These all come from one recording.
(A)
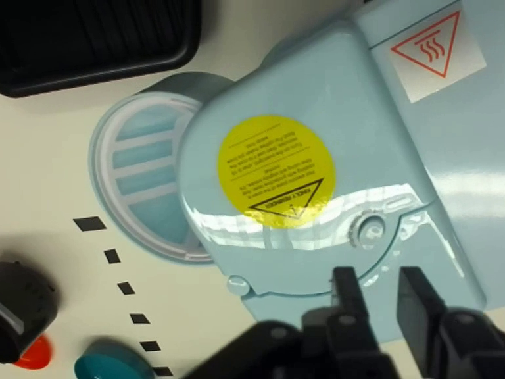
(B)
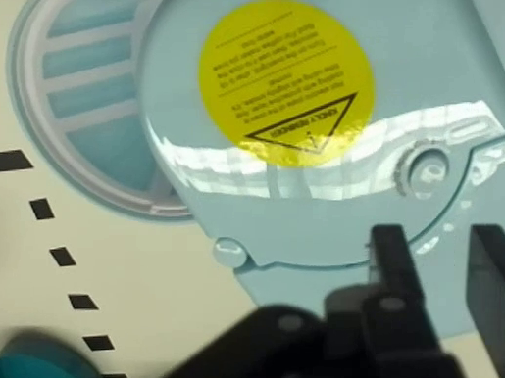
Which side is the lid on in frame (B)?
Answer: right
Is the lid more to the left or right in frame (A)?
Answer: right
